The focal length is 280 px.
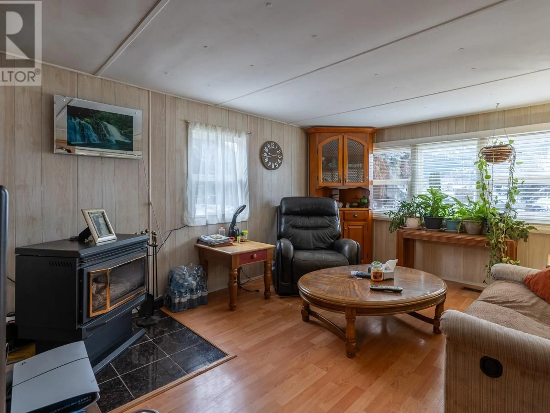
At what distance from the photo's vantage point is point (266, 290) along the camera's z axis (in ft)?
10.5

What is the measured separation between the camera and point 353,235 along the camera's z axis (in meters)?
4.45

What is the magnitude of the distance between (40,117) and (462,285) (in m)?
4.95

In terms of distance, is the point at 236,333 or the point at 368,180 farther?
the point at 368,180

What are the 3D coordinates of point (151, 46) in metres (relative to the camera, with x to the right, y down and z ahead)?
(-0.87, -1.13, 2.01)

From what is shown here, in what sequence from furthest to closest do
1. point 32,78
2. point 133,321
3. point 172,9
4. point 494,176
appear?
point 494,176, point 133,321, point 32,78, point 172,9

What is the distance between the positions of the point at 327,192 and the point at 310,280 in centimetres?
256

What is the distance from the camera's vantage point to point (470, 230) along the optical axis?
3476 millimetres

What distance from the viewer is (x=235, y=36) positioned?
1882mm

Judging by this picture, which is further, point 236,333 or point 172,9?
point 236,333

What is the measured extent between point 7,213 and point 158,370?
201cm

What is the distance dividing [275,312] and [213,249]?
93cm

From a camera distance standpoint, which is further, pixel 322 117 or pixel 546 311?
pixel 322 117

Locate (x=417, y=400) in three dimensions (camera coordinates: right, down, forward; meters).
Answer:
(0.84, 1.14, 1.65)

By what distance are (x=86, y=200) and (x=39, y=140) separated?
0.57 meters

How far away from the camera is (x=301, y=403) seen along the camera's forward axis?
5.40 feet

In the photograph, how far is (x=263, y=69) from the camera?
2383 millimetres

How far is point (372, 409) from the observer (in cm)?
159

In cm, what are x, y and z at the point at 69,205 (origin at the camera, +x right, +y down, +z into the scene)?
(-175, -1, 243)

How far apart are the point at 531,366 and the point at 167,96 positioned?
345 cm

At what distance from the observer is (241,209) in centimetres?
347

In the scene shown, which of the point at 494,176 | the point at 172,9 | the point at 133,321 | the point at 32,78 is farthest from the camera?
the point at 494,176

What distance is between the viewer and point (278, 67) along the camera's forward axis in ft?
7.72
